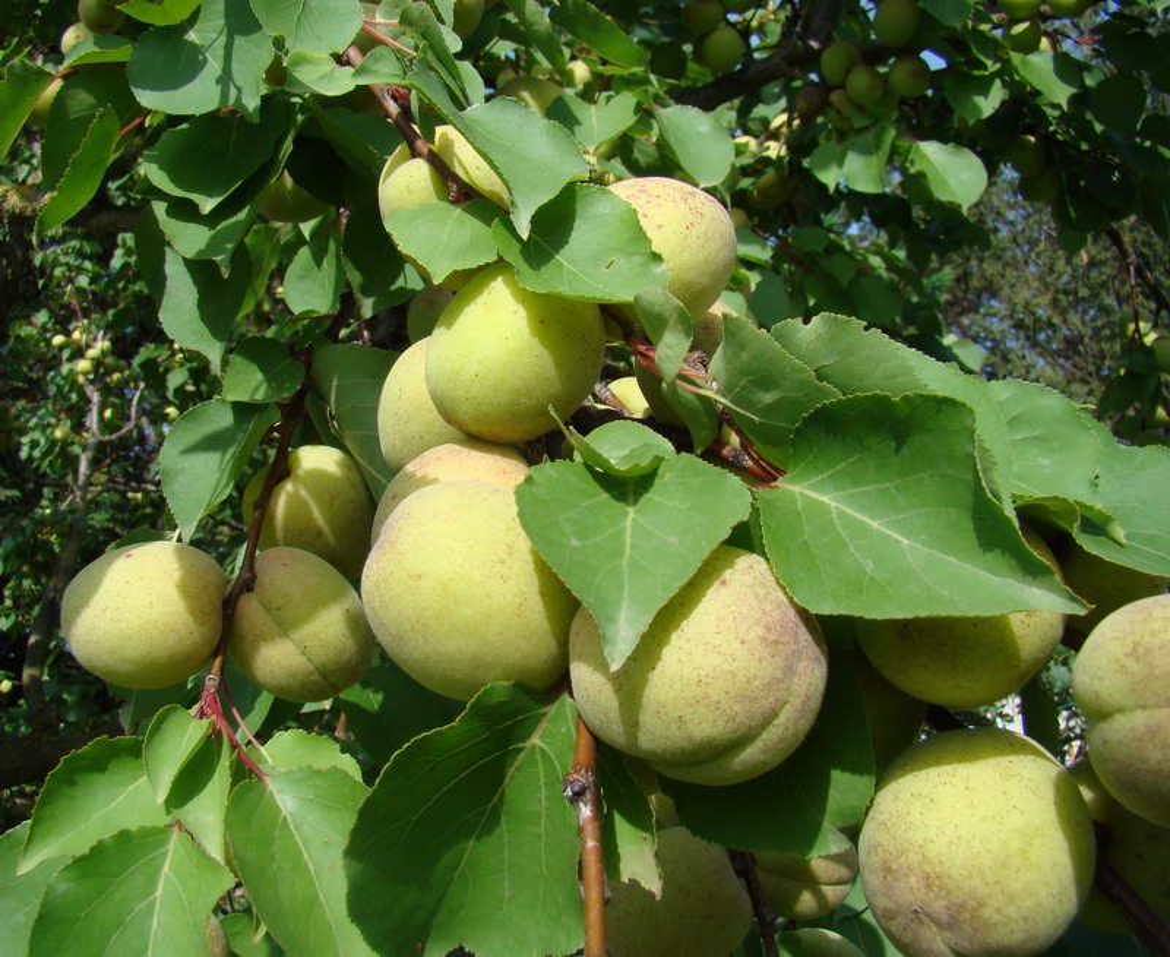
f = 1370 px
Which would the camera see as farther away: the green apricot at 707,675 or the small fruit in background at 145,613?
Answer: the small fruit in background
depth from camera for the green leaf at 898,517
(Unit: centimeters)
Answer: 25.1cm
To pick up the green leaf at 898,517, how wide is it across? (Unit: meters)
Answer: 0.058m
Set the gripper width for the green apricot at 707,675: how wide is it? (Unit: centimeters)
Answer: 4.5cm
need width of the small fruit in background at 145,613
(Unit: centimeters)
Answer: 3.6cm
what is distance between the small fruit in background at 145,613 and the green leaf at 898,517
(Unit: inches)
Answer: 7.3in
